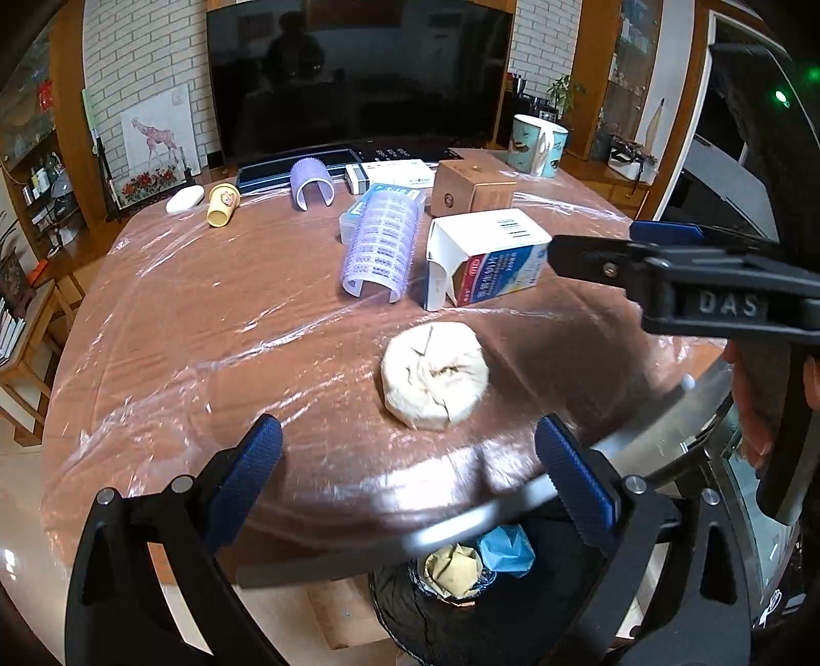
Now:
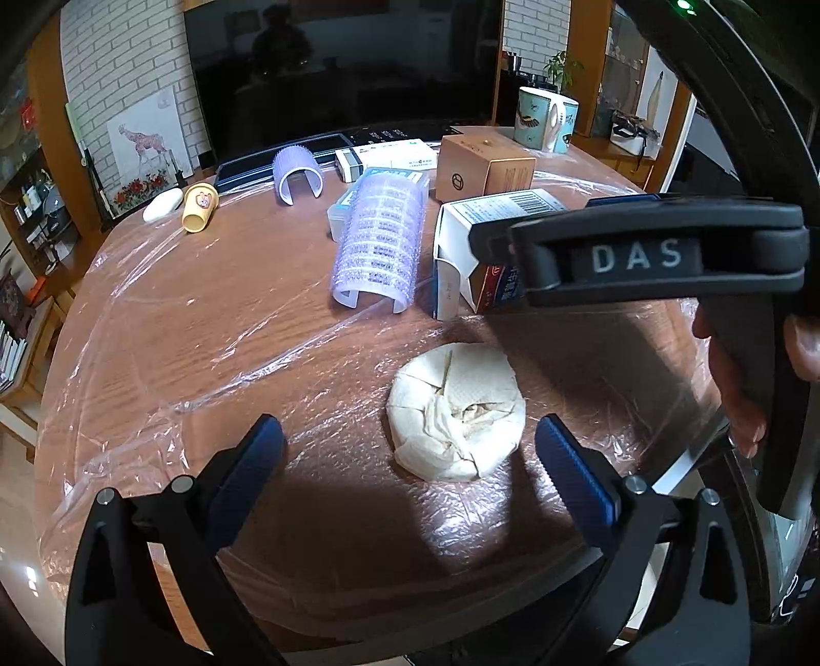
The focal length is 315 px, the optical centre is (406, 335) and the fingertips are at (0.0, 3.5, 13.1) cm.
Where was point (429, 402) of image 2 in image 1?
[413, 362]
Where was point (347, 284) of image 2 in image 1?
[354, 275]
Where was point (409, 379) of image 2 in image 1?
[399, 346]
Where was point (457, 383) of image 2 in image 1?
[435, 351]
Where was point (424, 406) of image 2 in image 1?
[409, 365]
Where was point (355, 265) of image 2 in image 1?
[362, 261]
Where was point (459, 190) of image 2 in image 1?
[450, 207]
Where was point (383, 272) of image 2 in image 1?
[384, 268]
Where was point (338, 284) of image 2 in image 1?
[347, 275]
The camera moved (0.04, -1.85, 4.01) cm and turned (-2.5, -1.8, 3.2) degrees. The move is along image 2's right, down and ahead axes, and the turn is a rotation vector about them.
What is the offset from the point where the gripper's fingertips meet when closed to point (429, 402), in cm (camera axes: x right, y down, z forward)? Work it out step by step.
In image 1: (413, 362)
Lens distortion: small
With the camera's turn undone = (413, 362) rotated by (2.5, 1.8, -3.2) degrees = (424, 348)
Disparity in y = 348 - 402 = -54 px
Pixels from centre = 348 - 335 = 13 px
Depth = (focal length * move down - pixels from centre * move ahead) / disparity = (315 * (-1.85) - 13 * 4.01) / (-54) = (-582.75 - 52.13) / (-54) = -634.88 / (-54) = 11.8 cm
Right of the camera = (x - centre x) * depth / focal length = (429 - 406) * 11.8 / 315 = 0.9 cm
Down from the camera = (y - centre y) * depth / focal length = (402 - 335) * 11.8 / 315 = 2.5 cm
Offset = (right, down, depth) - fingertips = (0.9, 2.5, 11.8) - (0.0, 3.5, 13.1) = (0.9, -1.0, -1.3) cm
If I closed now, would that point be between the fingertips? maybe
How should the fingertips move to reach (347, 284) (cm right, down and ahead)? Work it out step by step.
In image 1: (354, 275)
Lens distortion: small
With the camera's turn undone = (354, 275) rotated by (2.5, 1.8, -3.2) degrees = (360, 264)
Disparity in y = 264 - 284 = -20 px
Pixels from centre = 264 - 335 = -71 px
Depth = (focal length * move down - pixels from centre * move ahead) / disparity = (315 * (-1.85) - (-71) * 4.01) / (-20) = (-582.75 - (-284.71)) / (-20) = -298.04 / (-20) = 14.9 cm
Right of the camera = (x - centre x) * depth / focal length = (347 - 406) * 14.9 / 315 = -2.8 cm
Down from the camera = (y - centre y) * depth / focal length = (284 - 335) * 14.9 / 315 = -2.4 cm
Offset = (right, down, depth) - fingertips = (-2.8, -2.4, 14.9) - (0.0, 3.5, 13.1) = (-2.8, -5.9, 1.8) cm
If I closed now, would that point be between the fingertips? no
